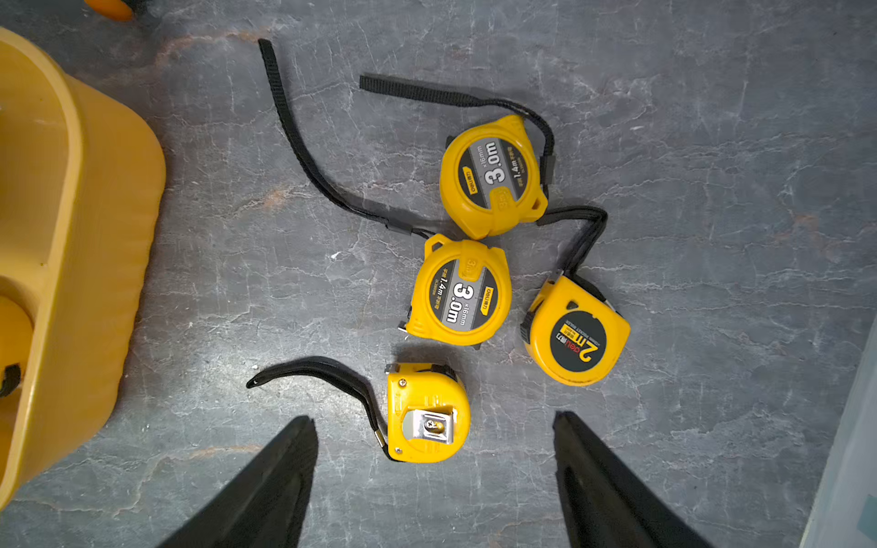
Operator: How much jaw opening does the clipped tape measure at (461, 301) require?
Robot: 5.8 cm.
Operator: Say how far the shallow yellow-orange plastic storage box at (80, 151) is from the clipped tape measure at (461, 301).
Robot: 20.4 cm.
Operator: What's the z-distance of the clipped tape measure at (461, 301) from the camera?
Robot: 18.3 cm.
